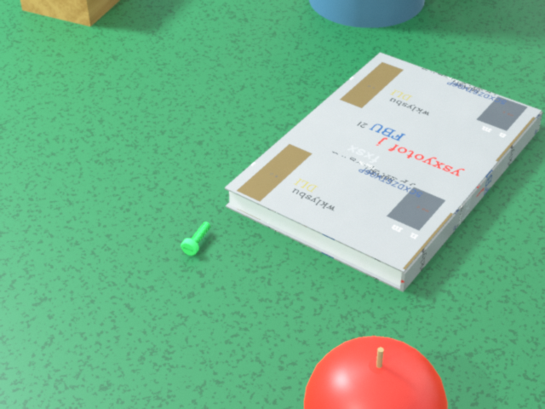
Of the pair the bolt near (192, 243) and the point at (392, 360), the one farther out is the bolt near (192, 243).
Measured from the camera, the book near (386, 168) is 564 mm away.
Of the point at (155, 319) and the point at (397, 107), the one with the larger depth is the point at (397, 107).
From the lens, the point at (472, 107) is about 608 mm away.
The 3D distance between the point at (472, 107) and the book near (386, 168) comes to 84 mm.
The point at (174, 342) sits 487 mm from the camera.
In the comparison between the point at (162, 365) and the point at (474, 157), the closer to the camera is the point at (162, 365).
As the crow flies, the point at (397, 107) to the bolt near (192, 243) is 168 mm.
